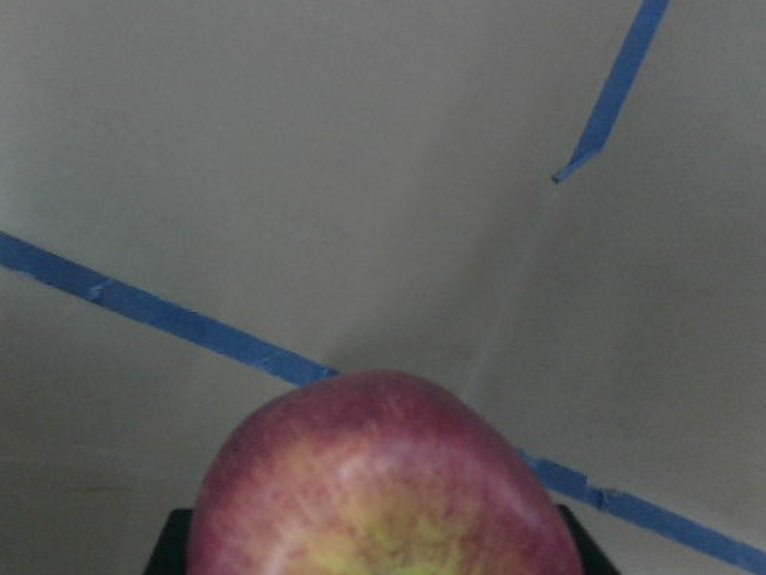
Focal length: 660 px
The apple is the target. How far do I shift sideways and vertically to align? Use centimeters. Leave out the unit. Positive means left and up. 0.3, 2.2
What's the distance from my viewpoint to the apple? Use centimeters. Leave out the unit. 12.3
